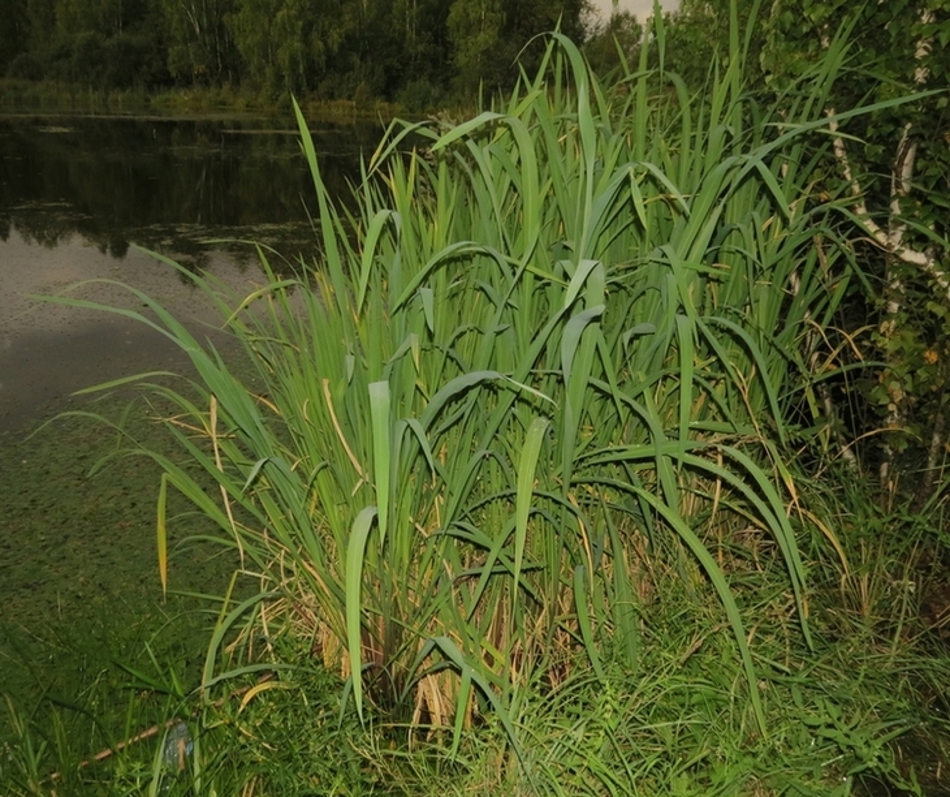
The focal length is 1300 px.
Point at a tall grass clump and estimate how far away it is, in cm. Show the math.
Pixel: (523, 391)
Edges: (206, 683), (841, 52)
Span in pixels = √((841 − 206)² + (683 − 52)²) = 895 px
Actual span ≈ 190.0 cm
Distance = focal length × actual span ÷ span in pixels = 1300 × 190.0 ÷ 895 = 276.0 cm
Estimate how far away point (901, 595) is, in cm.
296.4
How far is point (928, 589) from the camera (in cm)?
303.8
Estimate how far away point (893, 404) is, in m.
3.146
